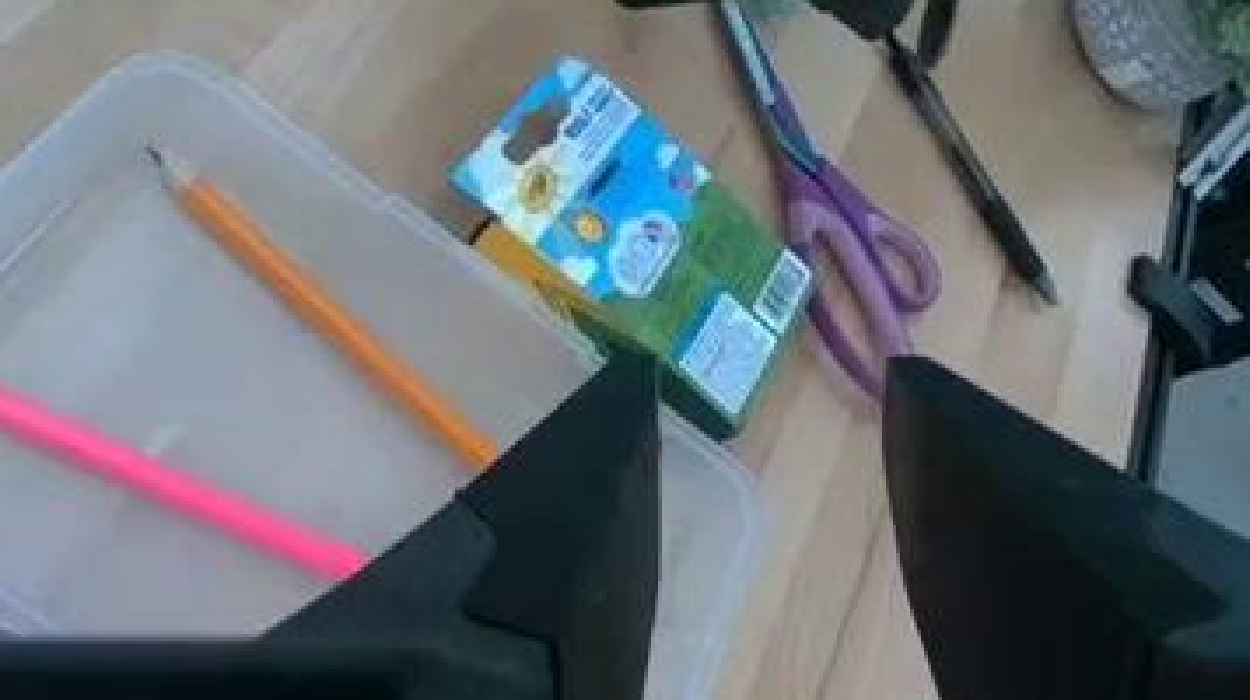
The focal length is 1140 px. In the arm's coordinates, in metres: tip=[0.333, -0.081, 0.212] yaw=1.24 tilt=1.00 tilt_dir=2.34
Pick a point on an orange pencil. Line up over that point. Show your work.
Orange pencil: pixel (211, 208)
Spot straight below the gripper: (194, 653)
Error right in the image ≈ -0.018 m
Error up in the image ≈ 0.111 m
Image right, in the arm's axes = (cos(yaw), sin(yaw)) = (cos(1.24), sin(1.24)) = (0.325, 0.946)
Image up, in the arm's axes = (-sin(yaw), cos(yaw)) = (-0.946, 0.325)
Move = error right × image right + error up × image up = -0.018 × (0.325, 0.946) + 0.111 × (-0.946, 0.325) = (-0.111, 0.019) m
Target = tip + move = (0.333, -0.081) + (-0.111, 0.019) = (0.222, -0.062) m
Length of the move = √((-0.111)² + 0.019²) = 0.113 m
Lined up before the move (within 0.02 m)? 0.113 ≥ 0.02, so no
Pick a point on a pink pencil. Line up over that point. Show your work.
Pink pencil: pixel (1, 407)
Spot straight below the gripper: (194, 653)
Error right in the image ≈ -0.054 m
Error up in the image ≈ 0.048 m
Image right, in the arm's axes = (cos(yaw), sin(yaw)) = (cos(1.24), sin(1.24)) = (0.325, 0.946)
Image up, in the arm's axes = (-sin(yaw), cos(yaw)) = (-0.946, 0.325)
Move = error right × image right + error up × image up = -0.054 × (0.325, 0.946) + 0.048 × (-0.946, 0.325) = (-0.063, -0.035) m
Target = tip + move = (0.333, -0.081) + (-0.063, -0.035) = (0.270, -0.116) m
Length of the move = √((-0.063)² + (-0.035)²) = 0.072 m
Lined up before the move (within 0.02 m)? 0.072 ≥ 0.02, so no
